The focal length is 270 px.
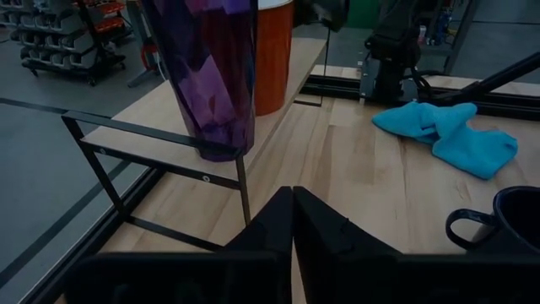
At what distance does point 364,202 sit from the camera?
0.405 meters

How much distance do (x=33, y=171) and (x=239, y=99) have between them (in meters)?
2.146

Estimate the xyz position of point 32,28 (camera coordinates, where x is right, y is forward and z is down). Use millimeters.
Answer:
(-2222, 2512, -1172)

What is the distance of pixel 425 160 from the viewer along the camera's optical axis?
469 mm

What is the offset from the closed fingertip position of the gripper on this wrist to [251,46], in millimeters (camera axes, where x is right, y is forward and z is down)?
(-25, 96, -100)

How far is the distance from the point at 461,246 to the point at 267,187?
26.8 cm

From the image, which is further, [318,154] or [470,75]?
[470,75]

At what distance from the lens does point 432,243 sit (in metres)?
0.349

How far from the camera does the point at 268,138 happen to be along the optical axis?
29.7 centimetres

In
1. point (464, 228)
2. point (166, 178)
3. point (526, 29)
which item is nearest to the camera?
point (464, 228)

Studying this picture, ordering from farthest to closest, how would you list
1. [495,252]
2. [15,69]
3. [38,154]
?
[15,69] → [38,154] → [495,252]

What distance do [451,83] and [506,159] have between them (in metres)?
0.291

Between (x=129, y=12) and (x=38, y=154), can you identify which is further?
(x=129, y=12)

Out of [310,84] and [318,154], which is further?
[310,84]

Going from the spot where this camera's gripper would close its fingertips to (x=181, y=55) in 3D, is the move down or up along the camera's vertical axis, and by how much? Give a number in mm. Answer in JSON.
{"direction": "up", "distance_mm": 88}

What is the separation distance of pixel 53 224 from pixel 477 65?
3.773 meters

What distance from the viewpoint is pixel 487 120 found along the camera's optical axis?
555mm

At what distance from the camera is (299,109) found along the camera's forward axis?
2.008 feet

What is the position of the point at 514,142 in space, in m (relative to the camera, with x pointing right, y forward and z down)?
(0.415, 0.463, -0.021)

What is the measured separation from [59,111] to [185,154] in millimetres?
2750

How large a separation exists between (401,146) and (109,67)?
332.7 cm

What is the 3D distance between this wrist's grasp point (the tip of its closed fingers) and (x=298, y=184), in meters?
0.329

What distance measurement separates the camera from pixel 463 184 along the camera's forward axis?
425 mm

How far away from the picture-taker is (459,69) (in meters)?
2.722

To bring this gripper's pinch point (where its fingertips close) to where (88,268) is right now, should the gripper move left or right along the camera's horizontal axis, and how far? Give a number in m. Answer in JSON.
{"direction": "left", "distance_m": 0.033}

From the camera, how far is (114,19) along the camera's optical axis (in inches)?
132.16

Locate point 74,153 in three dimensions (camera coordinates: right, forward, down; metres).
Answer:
(-1.367, 1.875, -0.010)
